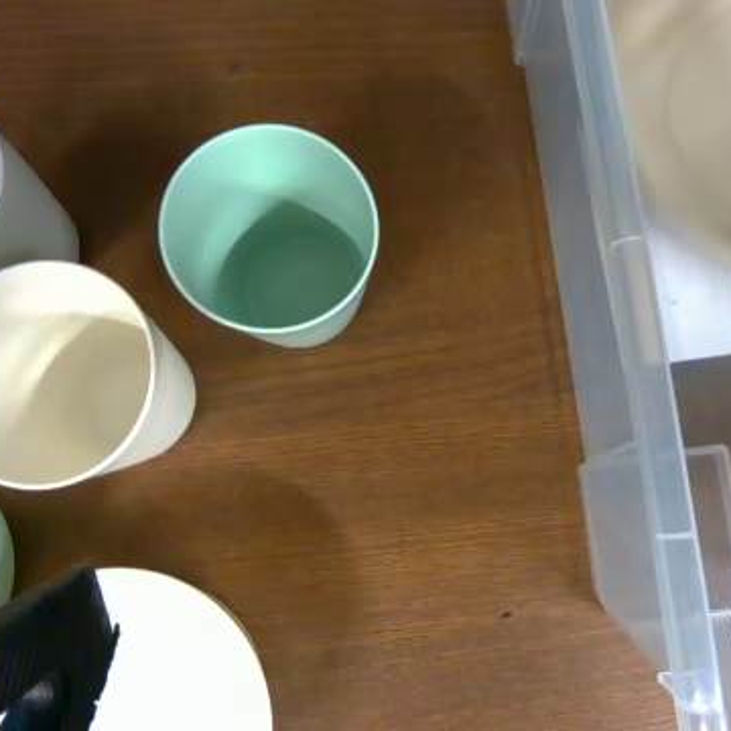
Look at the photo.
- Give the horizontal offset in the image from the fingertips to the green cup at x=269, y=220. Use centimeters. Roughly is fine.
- 7 cm left.
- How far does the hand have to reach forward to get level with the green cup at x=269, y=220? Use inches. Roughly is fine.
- 9 in.
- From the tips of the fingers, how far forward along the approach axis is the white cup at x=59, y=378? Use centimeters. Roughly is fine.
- 18 cm.
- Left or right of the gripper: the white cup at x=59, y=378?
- Left.
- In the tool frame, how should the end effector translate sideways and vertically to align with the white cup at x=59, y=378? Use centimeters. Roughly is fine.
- 16 cm left / 6 cm down.
